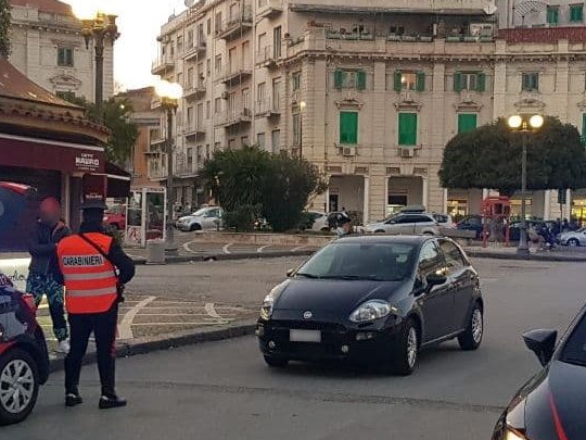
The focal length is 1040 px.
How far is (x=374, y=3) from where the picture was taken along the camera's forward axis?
67.1 metres

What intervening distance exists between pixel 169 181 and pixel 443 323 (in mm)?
24126

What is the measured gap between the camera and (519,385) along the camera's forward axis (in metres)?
10.3

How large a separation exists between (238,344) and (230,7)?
66455 millimetres

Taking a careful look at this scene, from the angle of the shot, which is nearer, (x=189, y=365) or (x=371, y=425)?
(x=371, y=425)

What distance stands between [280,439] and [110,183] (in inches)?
654

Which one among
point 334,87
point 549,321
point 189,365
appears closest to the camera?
point 189,365

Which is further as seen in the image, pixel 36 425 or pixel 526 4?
pixel 526 4

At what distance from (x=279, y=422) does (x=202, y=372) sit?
111 inches

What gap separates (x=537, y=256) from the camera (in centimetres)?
3913

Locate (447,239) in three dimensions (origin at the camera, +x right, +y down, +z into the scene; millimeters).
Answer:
(2012, 257, 13571)

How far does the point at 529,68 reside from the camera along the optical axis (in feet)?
211

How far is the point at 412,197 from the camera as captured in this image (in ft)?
218

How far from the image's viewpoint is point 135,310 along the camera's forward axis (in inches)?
653

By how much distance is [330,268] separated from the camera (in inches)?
469

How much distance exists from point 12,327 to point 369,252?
4872 millimetres

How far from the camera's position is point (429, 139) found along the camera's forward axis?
65.5 metres

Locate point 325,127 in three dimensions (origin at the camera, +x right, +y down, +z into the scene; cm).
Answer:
(199, -571, 6514)

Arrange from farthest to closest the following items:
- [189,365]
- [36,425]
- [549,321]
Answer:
[549,321] → [189,365] → [36,425]

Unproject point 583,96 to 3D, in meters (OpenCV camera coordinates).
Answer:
(17.82, -7.57, 64.46)

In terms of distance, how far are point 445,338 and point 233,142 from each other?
65473 millimetres

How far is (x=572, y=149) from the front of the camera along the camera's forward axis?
57120mm
